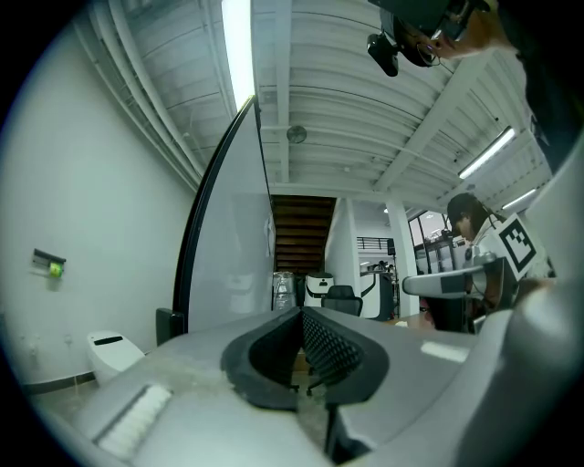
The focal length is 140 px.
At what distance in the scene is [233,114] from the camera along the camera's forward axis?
3.429 ft

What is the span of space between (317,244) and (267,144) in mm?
2315

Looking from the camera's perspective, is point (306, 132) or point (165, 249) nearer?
point (306, 132)

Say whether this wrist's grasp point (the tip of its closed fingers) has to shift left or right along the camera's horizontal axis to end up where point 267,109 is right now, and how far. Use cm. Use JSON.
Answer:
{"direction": "left", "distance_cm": 28.9}

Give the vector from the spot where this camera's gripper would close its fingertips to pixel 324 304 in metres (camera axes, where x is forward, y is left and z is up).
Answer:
(1.509, -0.381, -0.840)

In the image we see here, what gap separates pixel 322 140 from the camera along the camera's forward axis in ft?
5.120

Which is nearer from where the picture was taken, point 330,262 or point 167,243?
point 167,243

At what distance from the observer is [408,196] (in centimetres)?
214.3

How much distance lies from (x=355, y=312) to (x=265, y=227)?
1.386m

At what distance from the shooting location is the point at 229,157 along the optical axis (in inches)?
10.17

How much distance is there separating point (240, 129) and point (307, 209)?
7.871 feet

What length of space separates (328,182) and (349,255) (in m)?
1.270

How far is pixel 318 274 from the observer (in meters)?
2.667

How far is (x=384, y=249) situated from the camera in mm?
6536

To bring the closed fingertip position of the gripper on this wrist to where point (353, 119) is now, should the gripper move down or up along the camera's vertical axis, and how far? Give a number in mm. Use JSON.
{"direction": "up", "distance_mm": 1373}

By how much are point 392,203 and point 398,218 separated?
30.1 cm

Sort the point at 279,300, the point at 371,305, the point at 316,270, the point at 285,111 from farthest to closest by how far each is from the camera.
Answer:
the point at 316,270
the point at 279,300
the point at 371,305
the point at 285,111

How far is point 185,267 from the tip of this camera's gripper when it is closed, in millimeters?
155

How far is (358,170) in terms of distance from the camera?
6.493 feet

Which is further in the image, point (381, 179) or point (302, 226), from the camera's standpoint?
point (302, 226)

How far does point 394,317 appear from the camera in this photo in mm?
1851

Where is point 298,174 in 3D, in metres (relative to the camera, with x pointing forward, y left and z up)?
(2.178, -0.084, 0.990)

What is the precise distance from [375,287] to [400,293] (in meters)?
0.420

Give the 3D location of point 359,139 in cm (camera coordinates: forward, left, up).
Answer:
(146.8, -83.9, 122.5)

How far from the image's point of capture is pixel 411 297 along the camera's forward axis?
1.585m

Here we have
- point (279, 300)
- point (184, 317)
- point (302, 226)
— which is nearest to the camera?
point (184, 317)

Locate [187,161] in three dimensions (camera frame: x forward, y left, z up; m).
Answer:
(1.441, 1.413, 0.964)
